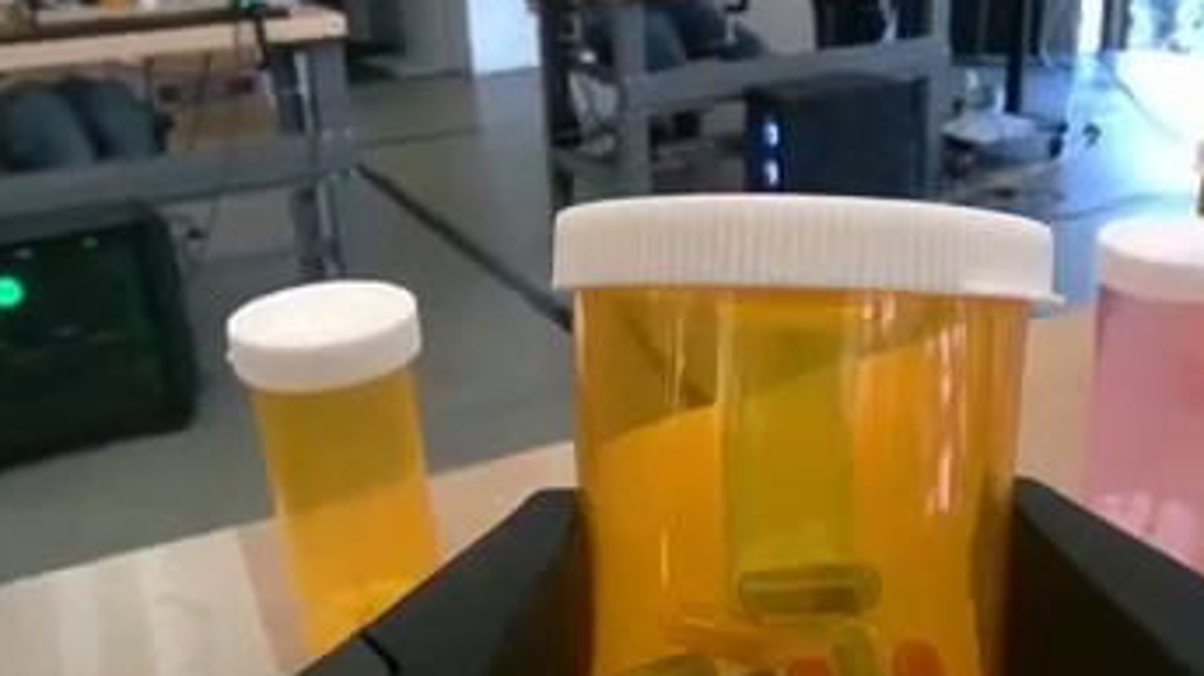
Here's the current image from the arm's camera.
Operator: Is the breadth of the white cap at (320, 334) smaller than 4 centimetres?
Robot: Yes.
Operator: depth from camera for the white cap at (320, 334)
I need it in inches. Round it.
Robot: 6 inches.
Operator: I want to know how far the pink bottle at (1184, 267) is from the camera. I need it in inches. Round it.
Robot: 7 inches.
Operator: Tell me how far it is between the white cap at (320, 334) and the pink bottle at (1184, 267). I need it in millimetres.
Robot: 129 millimetres.
